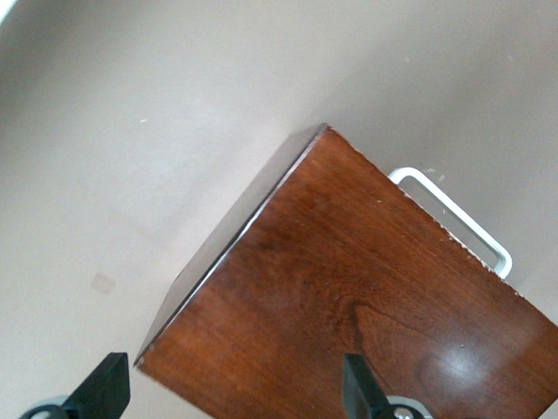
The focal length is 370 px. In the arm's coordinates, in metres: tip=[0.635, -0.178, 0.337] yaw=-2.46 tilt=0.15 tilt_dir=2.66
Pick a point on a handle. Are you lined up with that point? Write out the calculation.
Handle: at (504, 263)
Spot straight below the gripper: (237, 269)
Error right in the image ≈ 0.277 m
Error up in the image ≈ -0.024 m
Image right, in the arm's axes = (cos(yaw), sin(yaw)) = (cos(-2.46), sin(-2.46)) = (-0.777, -0.630)
Image up, in the arm's axes = (-sin(yaw), cos(yaw)) = (0.630, -0.777)
Move = error right * image right + error up * image up = 0.277 * (-0.777, -0.630) + (-0.024) * (0.630, -0.777) = (-0.230, -0.156) m
New position = tip + move = (0.635, -0.178) + (-0.230, -0.156) = (0.405, -0.334) m
Length of the move = sqrt((-0.230)^2 + (-0.156)^2) = 0.278 m
Lined up (within 0.02 m)? 0.278 >= 0.02, so no
